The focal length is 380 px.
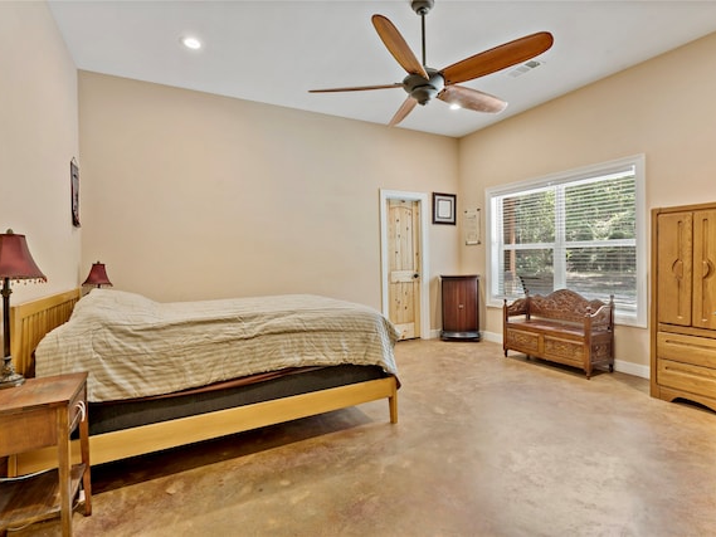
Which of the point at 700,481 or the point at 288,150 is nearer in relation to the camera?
the point at 700,481

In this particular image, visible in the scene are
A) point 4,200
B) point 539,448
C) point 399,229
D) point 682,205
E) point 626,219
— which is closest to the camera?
point 4,200

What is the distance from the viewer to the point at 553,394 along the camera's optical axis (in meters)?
3.20

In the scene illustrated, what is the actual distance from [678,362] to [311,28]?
3899 mm

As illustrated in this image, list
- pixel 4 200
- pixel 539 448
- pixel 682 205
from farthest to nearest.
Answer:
pixel 682 205
pixel 539 448
pixel 4 200

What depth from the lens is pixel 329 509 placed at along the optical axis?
181cm

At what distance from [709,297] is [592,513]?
2.06 metres

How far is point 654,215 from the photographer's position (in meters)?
3.05

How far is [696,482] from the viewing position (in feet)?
6.33

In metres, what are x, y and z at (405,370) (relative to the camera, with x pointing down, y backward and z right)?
(1.08, -3.99, 0.51)

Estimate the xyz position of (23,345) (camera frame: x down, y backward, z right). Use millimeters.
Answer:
(389, -1937, -1695)

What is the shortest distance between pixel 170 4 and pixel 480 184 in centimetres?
410

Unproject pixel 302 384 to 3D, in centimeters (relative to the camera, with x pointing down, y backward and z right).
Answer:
(76, -247, -36)

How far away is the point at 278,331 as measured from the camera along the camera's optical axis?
2383 mm

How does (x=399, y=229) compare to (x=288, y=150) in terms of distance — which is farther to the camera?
(x=399, y=229)

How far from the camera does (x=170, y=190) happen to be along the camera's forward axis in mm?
3895

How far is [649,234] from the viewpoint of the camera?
349cm

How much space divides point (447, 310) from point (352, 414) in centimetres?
276

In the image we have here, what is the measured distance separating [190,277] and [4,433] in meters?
2.69

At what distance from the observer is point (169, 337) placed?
2100 mm

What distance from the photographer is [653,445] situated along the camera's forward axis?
7.57 ft

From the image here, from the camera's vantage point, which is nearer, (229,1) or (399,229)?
(229,1)

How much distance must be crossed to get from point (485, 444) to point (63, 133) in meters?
3.84
